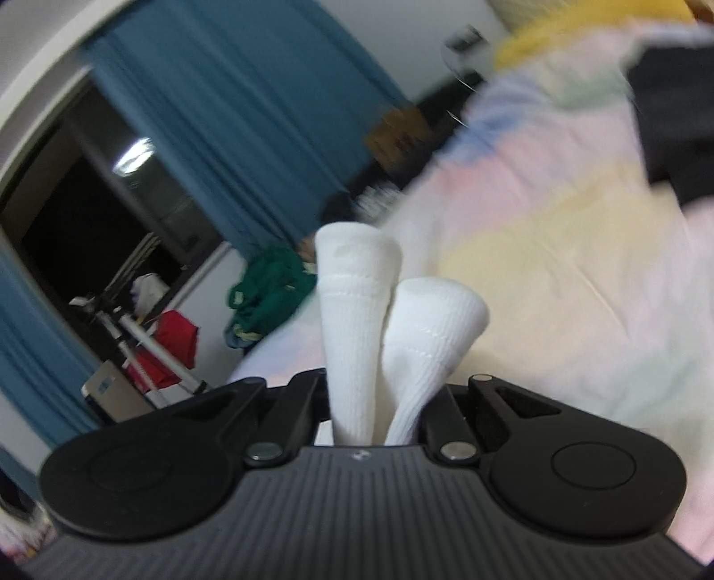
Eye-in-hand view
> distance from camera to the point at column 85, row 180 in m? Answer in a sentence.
From the lens, the point at column 85, row 180 is about 1.45 m away.
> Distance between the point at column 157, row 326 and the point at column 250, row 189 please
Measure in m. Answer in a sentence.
The distance of the point at column 157, row 326 from the point at column 250, row 189 is about 0.83 m.
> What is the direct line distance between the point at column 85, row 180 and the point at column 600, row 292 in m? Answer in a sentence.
A straight line from the point at column 85, row 180 to the point at column 600, row 292 would be 2.36 m long.
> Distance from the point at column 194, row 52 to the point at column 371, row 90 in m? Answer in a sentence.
Taking depth into account, the point at column 371, row 90 and the point at column 194, row 52 are 1.11 m apart.
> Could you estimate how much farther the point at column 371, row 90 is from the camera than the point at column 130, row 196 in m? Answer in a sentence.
Measured from the camera, the point at column 371, row 90 sits behind the point at column 130, row 196 by 0.27 m.
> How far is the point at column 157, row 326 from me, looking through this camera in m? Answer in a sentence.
Relative to the camera, the point at column 157, row 326 sits at a depth of 1.26 m.
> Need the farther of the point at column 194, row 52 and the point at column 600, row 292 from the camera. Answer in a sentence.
Of the point at column 194, row 52 and the point at column 600, row 292, the one farther from the camera is the point at column 194, row 52.
